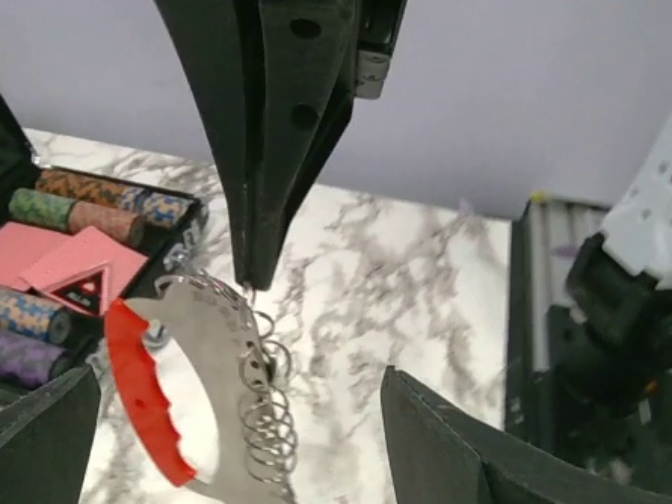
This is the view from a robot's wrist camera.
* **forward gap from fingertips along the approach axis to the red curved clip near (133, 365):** 3.0 in
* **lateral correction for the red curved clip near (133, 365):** Left
